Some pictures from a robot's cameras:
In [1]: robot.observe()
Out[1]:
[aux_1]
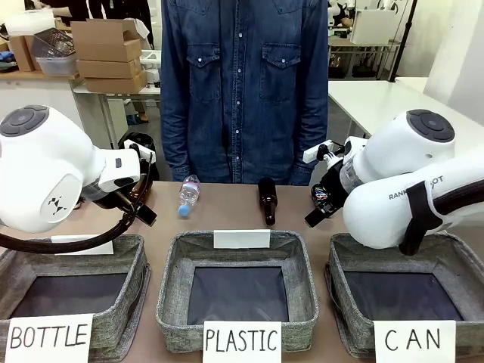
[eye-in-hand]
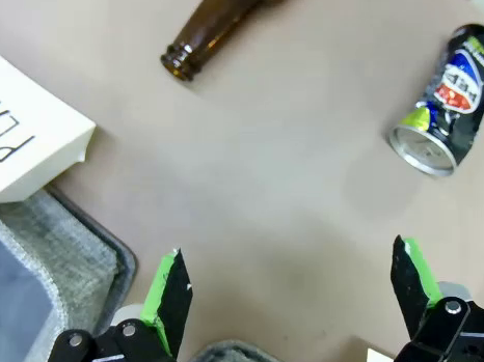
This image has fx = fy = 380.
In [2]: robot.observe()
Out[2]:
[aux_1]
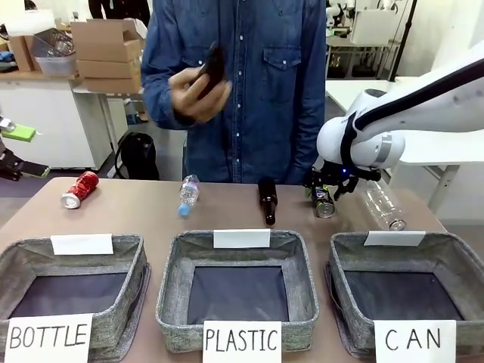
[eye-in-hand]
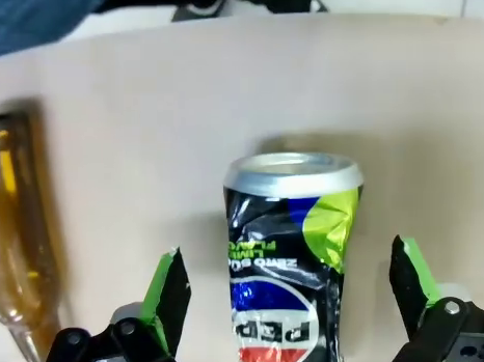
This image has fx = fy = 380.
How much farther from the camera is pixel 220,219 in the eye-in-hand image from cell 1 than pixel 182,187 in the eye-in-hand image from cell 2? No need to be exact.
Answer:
0.04 m
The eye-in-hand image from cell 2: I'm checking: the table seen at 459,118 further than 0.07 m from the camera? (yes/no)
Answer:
yes
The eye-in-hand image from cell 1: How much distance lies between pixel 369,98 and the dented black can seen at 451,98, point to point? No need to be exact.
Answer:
0.05 m
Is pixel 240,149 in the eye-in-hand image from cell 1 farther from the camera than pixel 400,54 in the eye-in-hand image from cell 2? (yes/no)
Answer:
yes
